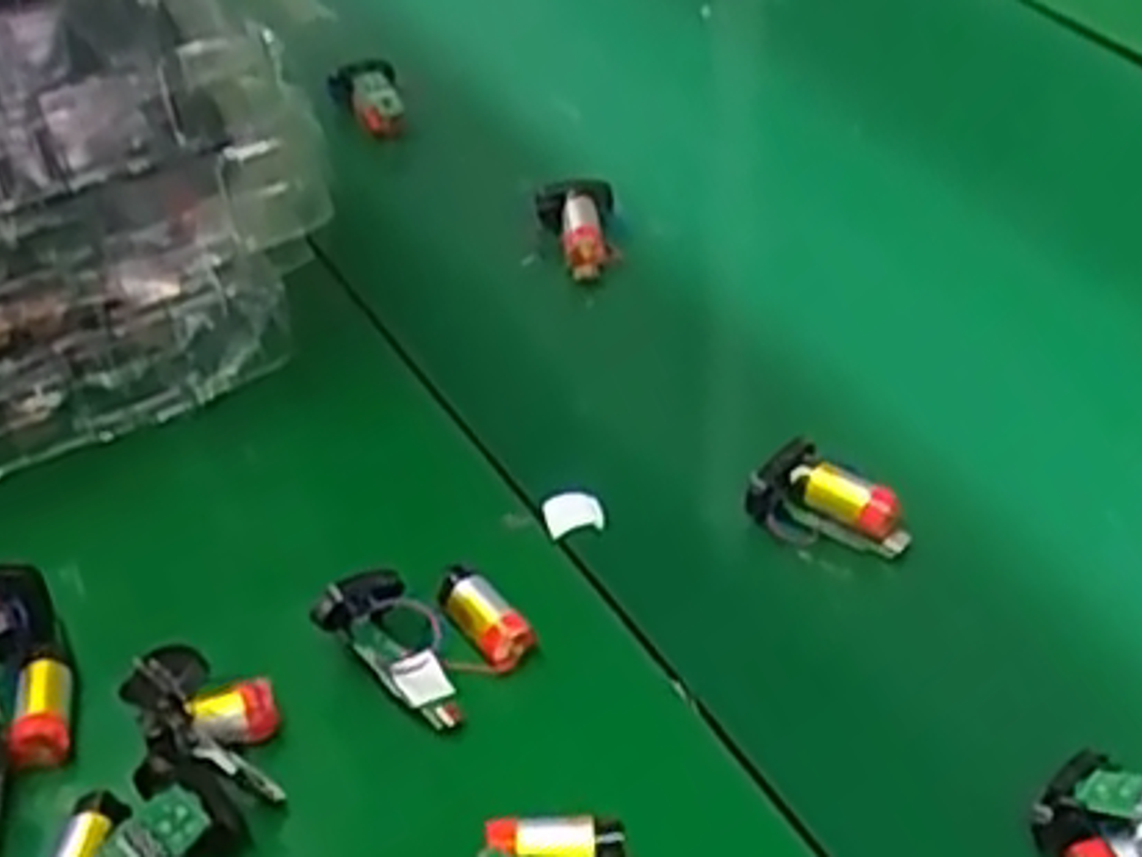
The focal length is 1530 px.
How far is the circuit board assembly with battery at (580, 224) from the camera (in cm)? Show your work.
Opposite edges: (577, 178), (577, 283)
True span ≈ 4.4 cm
Span in the image = 283 − 178 = 105 px
Depth = focal length × true span / span in the image = 1530 × 4.4 / 105 = 64.1 cm
